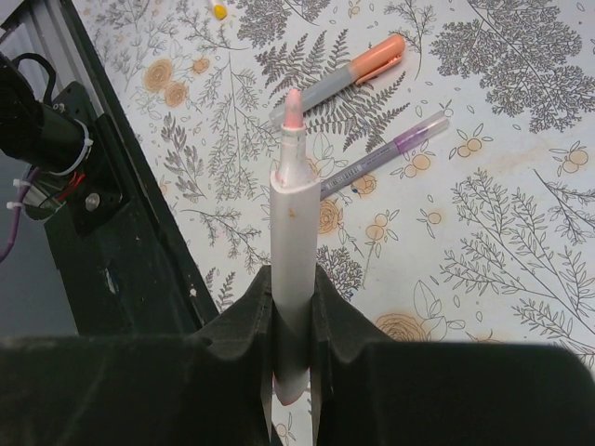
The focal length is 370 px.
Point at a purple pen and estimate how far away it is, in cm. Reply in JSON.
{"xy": [437, 123], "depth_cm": 25.8}
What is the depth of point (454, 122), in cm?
26.1
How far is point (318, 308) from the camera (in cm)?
9.8
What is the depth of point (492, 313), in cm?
22.5
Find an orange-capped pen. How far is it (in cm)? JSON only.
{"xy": [383, 56], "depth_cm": 27.4}
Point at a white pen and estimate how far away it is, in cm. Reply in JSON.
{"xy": [294, 183], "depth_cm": 8.2}
